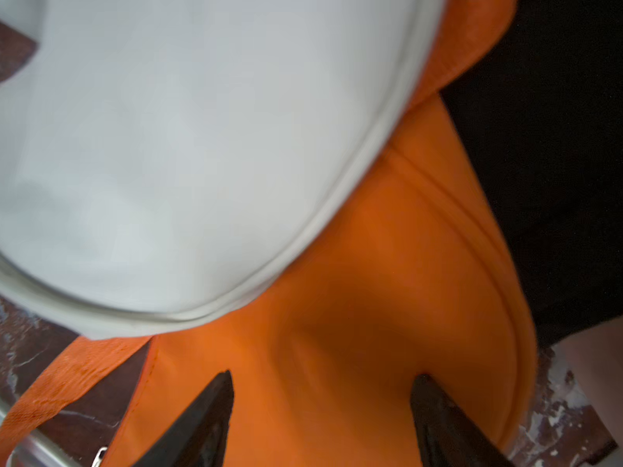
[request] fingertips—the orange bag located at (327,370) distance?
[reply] 0.4 inches.
